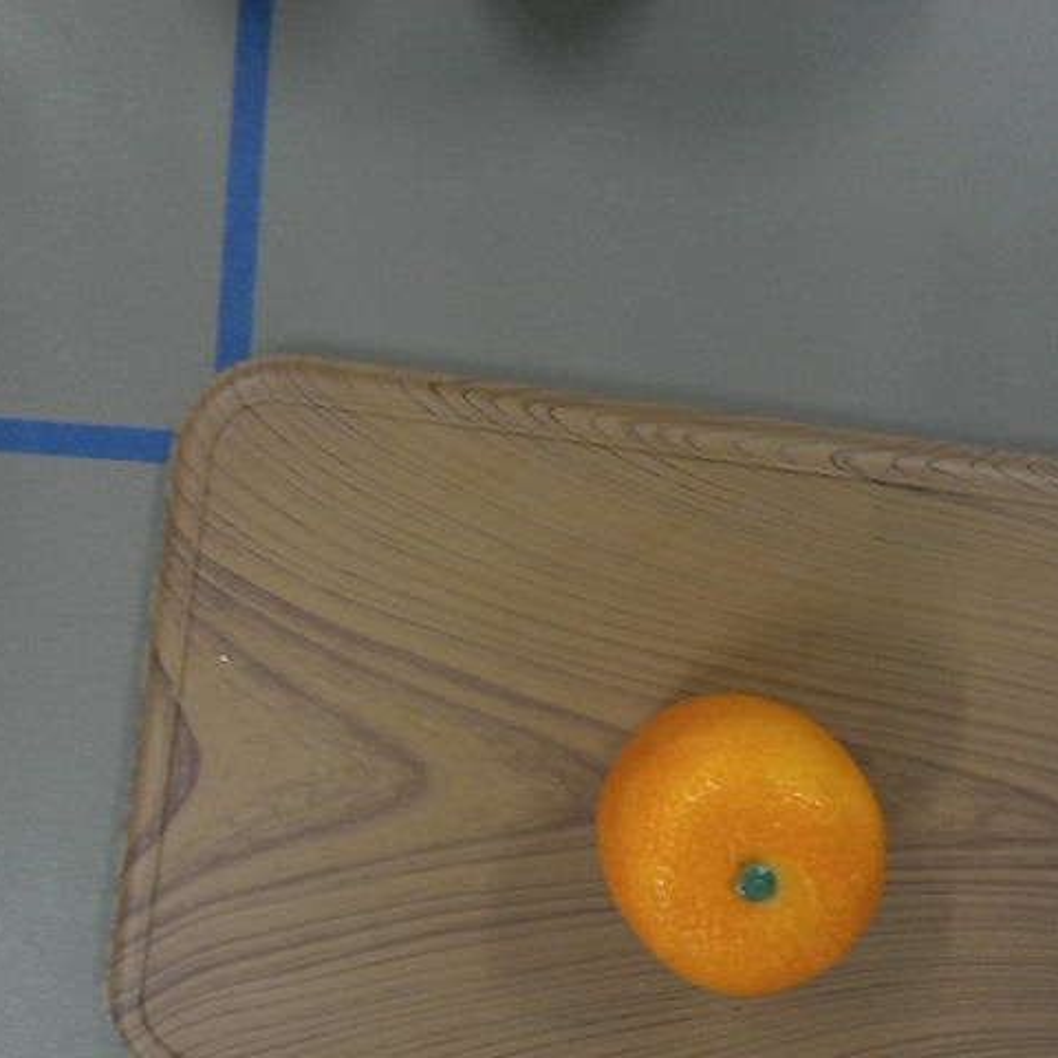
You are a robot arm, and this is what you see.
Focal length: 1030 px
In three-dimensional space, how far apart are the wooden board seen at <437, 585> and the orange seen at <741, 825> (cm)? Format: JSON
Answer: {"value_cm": 10.8}
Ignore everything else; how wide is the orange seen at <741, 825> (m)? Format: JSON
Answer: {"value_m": 0.068}
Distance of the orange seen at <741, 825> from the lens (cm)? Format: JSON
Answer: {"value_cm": 24.2}
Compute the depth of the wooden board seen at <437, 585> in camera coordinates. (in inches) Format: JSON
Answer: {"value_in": 11.5}
